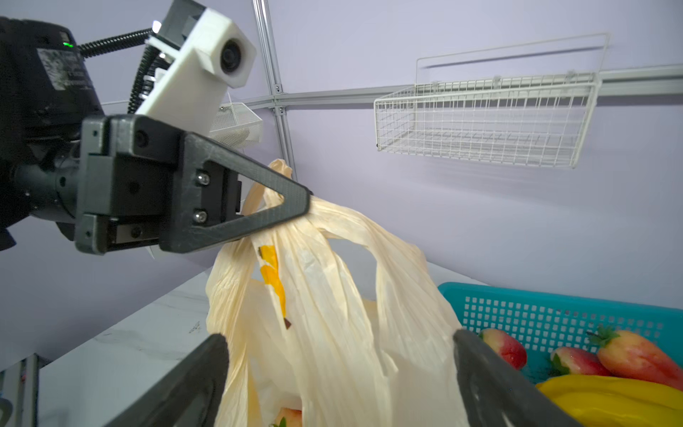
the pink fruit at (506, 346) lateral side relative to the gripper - right
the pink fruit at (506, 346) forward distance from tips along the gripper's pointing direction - 17 cm
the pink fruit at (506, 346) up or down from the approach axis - down
